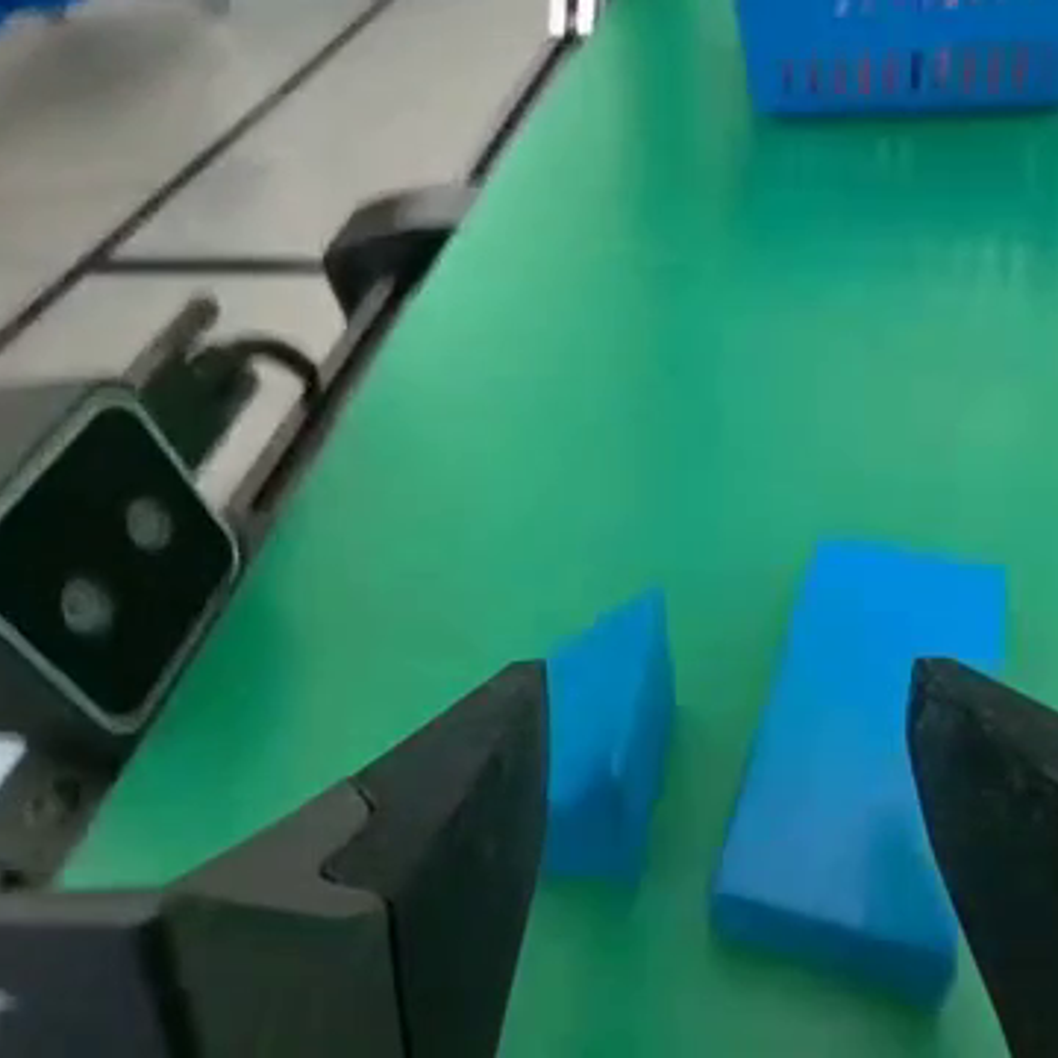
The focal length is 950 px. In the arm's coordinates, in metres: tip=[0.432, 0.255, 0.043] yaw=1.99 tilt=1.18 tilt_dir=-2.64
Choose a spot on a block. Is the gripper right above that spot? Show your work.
Block: at (827, 883)
Where the gripper would land: (742, 787)
Offset right in the picture ≈ 0.010 m
Offset up in the picture ≈ -0.013 m
Picture right, in the arm's axes = (cos(yaw), sin(yaw)) = (cos(1.99), sin(1.99)) = (-0.407, 0.913)
Picture up, in the arm's axes = (-sin(yaw), cos(yaw)) = (-0.913, -0.407)
Move = offset right × picture right + offset up × picture up = 0.010 × (-0.407, 0.913) + (-0.013) × (-0.913, -0.407) = (0.008, 0.014) m
Target = tip + move = (0.432, 0.255) + (0.008, 0.014) = (0.440, 0.269) m
Distance to move = √(0.008² + 0.014²) = 0.016 m
Lined up (within 0.02 m)? 0.016 < 0.02, so yes
